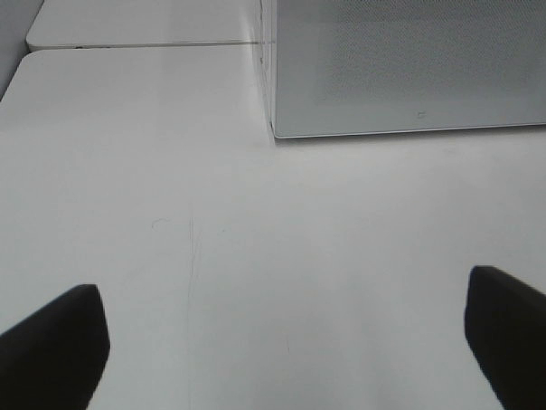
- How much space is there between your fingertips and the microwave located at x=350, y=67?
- Around 39.9 centimetres
